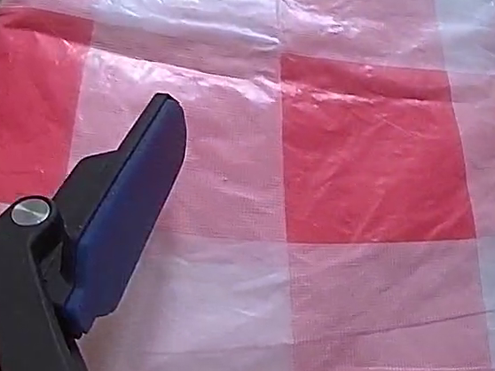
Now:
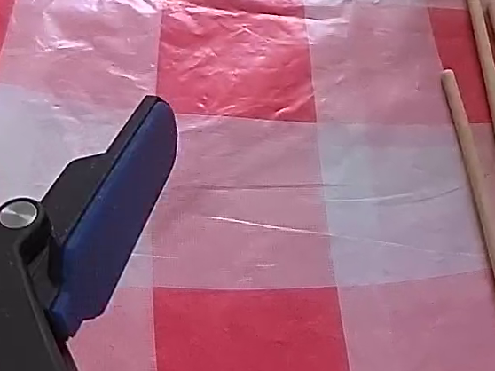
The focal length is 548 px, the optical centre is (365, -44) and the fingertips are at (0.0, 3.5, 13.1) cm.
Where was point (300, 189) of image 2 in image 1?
[462, 320]
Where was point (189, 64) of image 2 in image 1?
[323, 174]
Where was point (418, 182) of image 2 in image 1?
out of view
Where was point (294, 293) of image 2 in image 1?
out of view
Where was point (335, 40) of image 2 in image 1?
[487, 129]
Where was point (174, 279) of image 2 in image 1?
out of view
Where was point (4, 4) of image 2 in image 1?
[66, 92]
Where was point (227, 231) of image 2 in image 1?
out of view
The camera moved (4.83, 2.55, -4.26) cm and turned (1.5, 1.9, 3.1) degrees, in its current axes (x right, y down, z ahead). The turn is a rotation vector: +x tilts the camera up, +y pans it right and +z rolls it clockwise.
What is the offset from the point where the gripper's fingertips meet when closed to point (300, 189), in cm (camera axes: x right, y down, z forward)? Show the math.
Match in image 1: (462, 320)
Lens distortion: too large to triangulate
Depth ≈ 16.4 cm
Right of the camera ≈ -2.1 cm
Down from the camera ≈ 7.5 cm
Offset = (right, down, depth) − fingertips = (-2.1, 7.5, 16.4) − (0.0, 3.5, 13.1) = (-2.1, 4.0, 3.3) cm
Between the fingers? no
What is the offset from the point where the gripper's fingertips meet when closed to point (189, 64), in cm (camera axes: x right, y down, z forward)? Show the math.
Match in image 1: (323, 174)
Lens distortion: large, but it has little effect on this depth
Without the rotation = (323, 174) rotated by (-1.5, -1.9, -3.1) degrees = (317, 194)
Shift in y = 194 − 64 = 130 px
Pixels from centre = 194 − (-44) = 238 px
Depth = (focal length × move down − pixels from centre × move ahead) ÷ shift = (548 × 2.55 − 238 × (-4.26)) ÷ 130 = (1397.4 − (-1013.88)) ÷ 130 = 2411.28 ÷ 130 = 18.5 cm
Right of the camera ≈ -6.3 cm
Down from the camera ≈ 3.8 cm
Offset = (right, down, depth) − fingertips = (-6.3, 3.8, 18.5) − (0.0, 3.5, 13.1) = (-6.3, 0.3, 5.4) cm
Between the fingers? no
